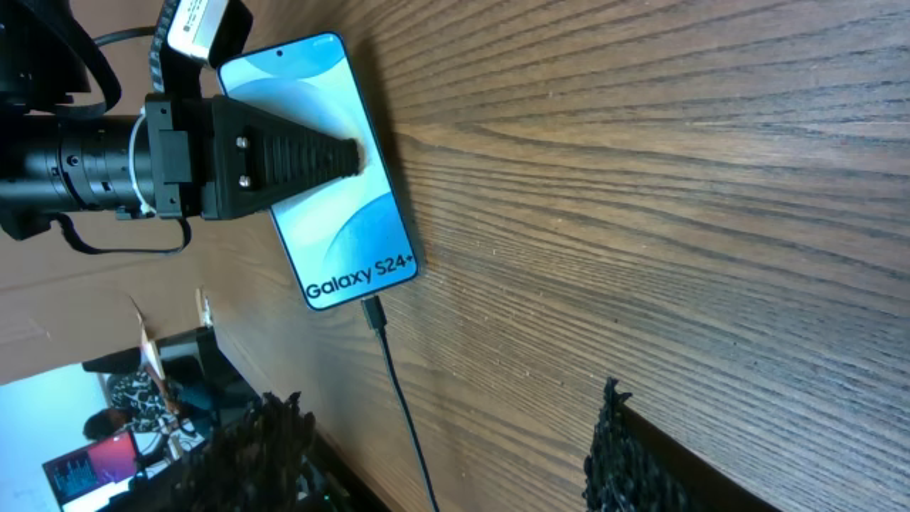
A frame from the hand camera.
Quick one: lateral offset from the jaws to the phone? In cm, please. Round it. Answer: left by 7
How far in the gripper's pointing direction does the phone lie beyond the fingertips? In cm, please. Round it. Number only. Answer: 20
